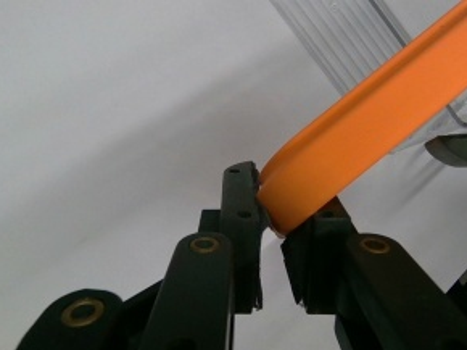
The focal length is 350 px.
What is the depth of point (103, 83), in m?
0.23
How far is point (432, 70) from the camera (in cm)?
8.3
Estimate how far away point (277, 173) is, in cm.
9.0
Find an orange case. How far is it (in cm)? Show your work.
Position in the image: (392, 104)
Opposite edges: (373, 74), (417, 128)
Apparent span = √((417 − 373)² + (128 − 74)²) = 70 px
Actual span ≈ 1.8 cm
Distance = focal length × actual span / apparent span = 350 × 1.8 / 70 = 9.0 cm
